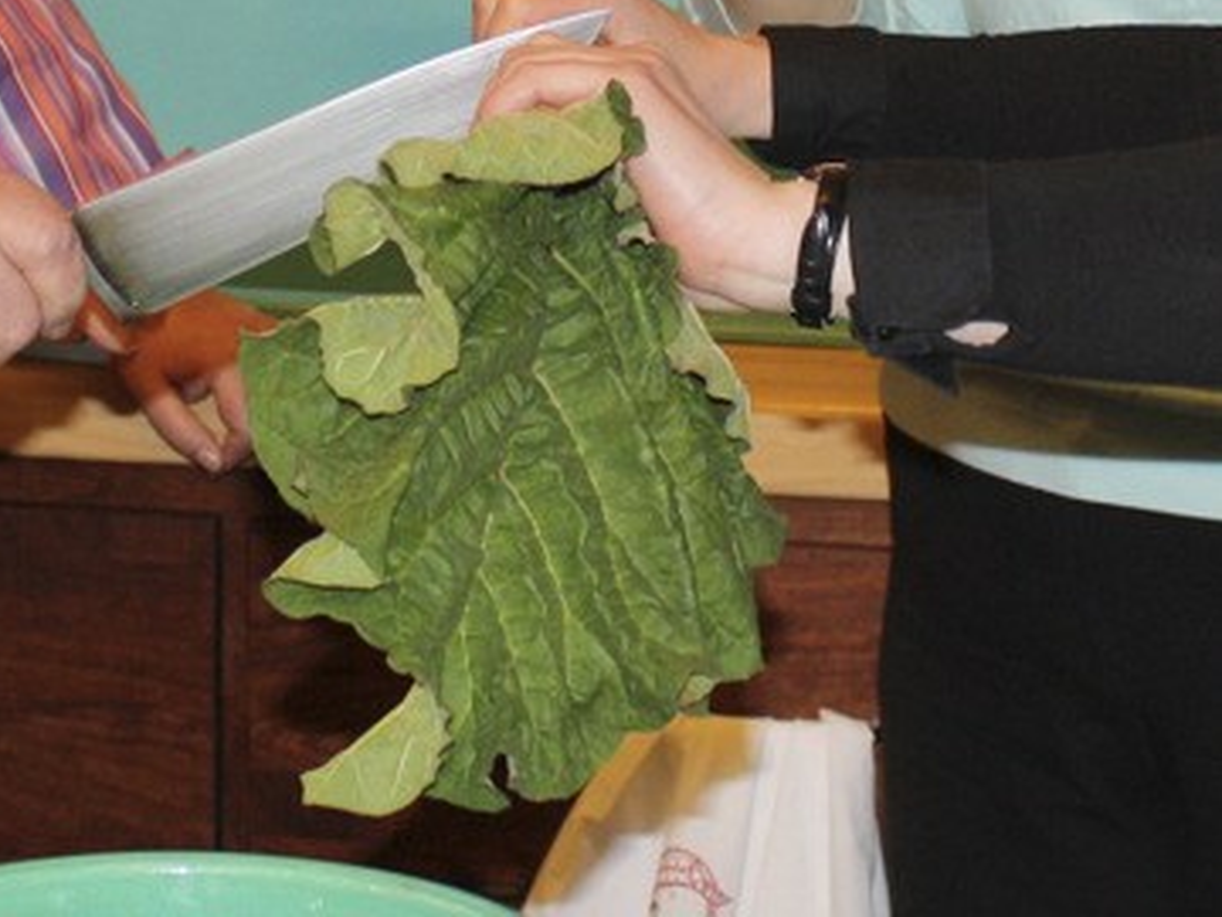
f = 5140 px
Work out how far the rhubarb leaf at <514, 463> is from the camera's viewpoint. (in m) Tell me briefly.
The rhubarb leaf at <514, 463> lies at roughly 1.983 m from the camera.
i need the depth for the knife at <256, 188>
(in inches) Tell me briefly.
Along the camera's viewing axis, the knife at <256, 188> is 79.0 in out.
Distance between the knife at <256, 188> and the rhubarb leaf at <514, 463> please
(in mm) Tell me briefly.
The distance separating the knife at <256, 188> and the rhubarb leaf at <514, 463> is roughly 148 mm.
